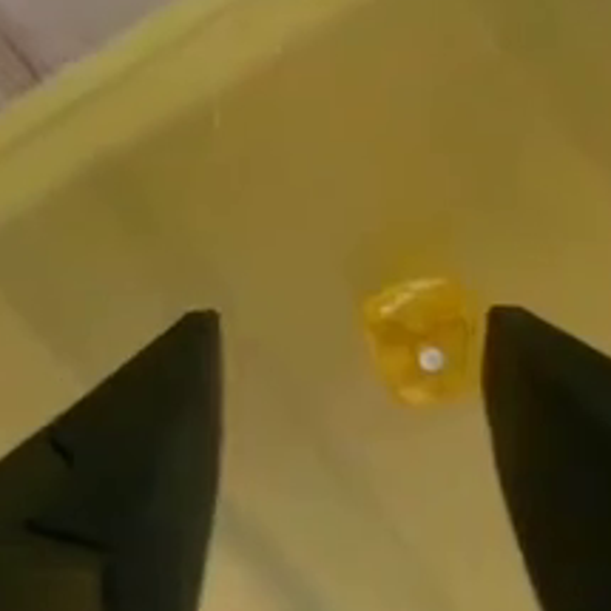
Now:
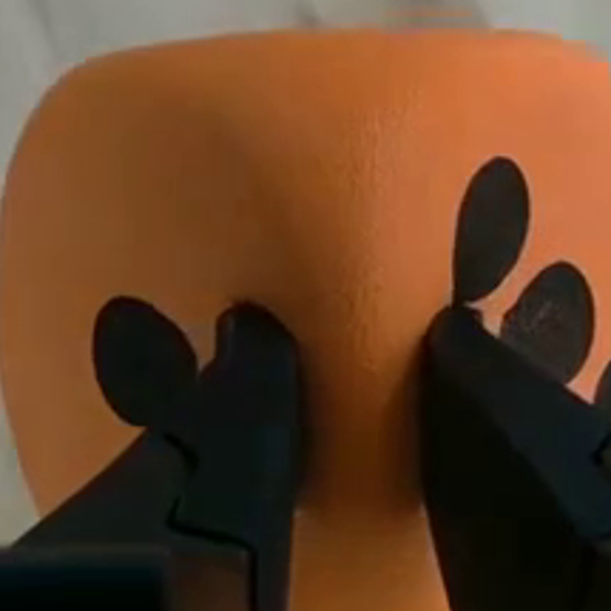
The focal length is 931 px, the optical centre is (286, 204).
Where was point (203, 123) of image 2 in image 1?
moved
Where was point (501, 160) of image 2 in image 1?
moved
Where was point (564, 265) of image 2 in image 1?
moved
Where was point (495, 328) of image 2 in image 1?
moved
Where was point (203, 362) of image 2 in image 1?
moved
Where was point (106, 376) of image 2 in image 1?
moved
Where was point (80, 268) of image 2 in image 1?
moved
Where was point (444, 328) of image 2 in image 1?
on the gripper
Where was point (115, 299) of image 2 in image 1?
moved
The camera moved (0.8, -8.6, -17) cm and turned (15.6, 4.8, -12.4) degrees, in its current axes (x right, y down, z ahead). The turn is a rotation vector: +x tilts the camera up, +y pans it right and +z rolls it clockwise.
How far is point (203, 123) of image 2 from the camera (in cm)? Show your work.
In image 1: it moved, so can't triangulate
Depth by eye ≈ 10.5 cm
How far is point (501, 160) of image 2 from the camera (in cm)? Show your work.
In image 1: it moved, so can't triangulate
Depth by eye ≈ 11.1 cm
